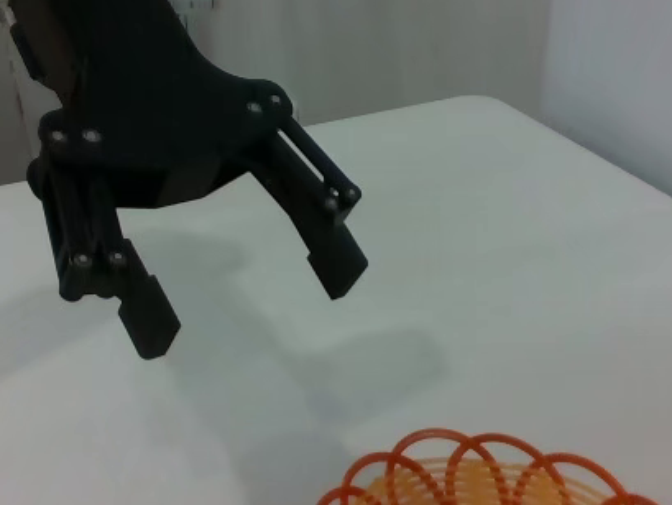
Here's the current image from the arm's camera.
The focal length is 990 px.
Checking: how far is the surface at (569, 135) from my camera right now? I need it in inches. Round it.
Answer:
I'd estimate 34 inches.
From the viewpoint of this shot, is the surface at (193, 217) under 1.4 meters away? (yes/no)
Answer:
Yes
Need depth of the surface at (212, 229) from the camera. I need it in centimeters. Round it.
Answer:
68 centimeters from the camera.
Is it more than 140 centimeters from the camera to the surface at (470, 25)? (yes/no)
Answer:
No
